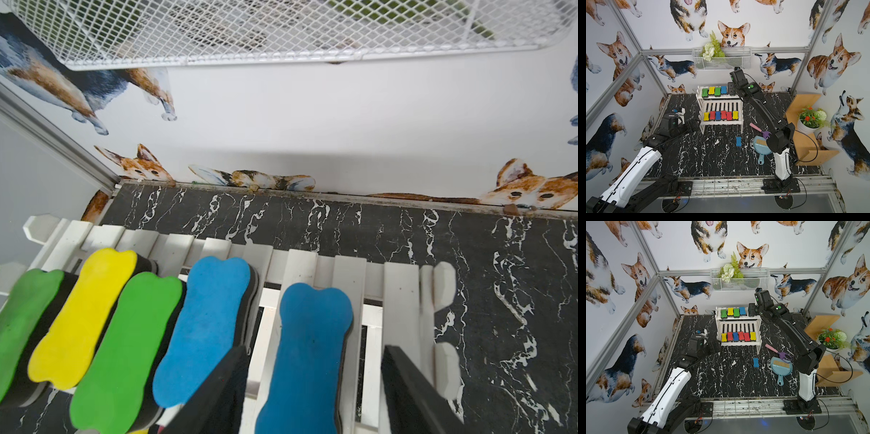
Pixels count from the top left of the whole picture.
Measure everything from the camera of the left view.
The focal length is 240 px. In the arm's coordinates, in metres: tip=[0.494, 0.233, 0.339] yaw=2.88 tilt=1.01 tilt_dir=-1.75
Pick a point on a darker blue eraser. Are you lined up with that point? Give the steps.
Darker blue eraser: at (309, 349)
Going straight down, the gripper lands at: (333, 364)
Offset right in the image ~ -0.012 m
Offset up in the image ~ 0.006 m
Image right, in the arm's axes = (cos(yaw), sin(yaw)) = (cos(2.88), sin(2.88)) = (-0.966, 0.259)
Image up, in the arm's axes = (-sin(yaw), cos(yaw)) = (-0.259, -0.966)
Move = offset right * image right + offset up * image up = -0.012 * (-0.966, 0.259) + 0.006 * (-0.259, -0.966) = (0.010, -0.009) m
Target = tip + move = (0.494, 0.233) + (0.010, -0.009) = (0.504, 0.224) m
Distance to move = sqrt(0.010**2 + (-0.009)**2) = 0.013 m
Lined up (within 0.02 m)? 0.013 < 0.02, so yes
